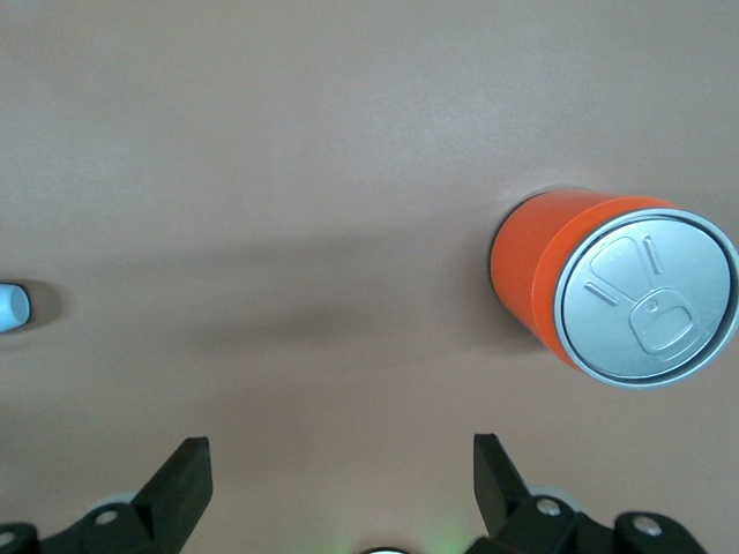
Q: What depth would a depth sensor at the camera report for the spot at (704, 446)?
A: approximately 64.4 centimeters
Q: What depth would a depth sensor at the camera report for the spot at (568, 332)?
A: approximately 39.7 centimeters
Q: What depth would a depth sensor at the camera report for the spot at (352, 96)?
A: approximately 54.4 centimeters
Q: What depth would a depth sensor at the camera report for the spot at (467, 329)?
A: approximately 61.1 centimeters
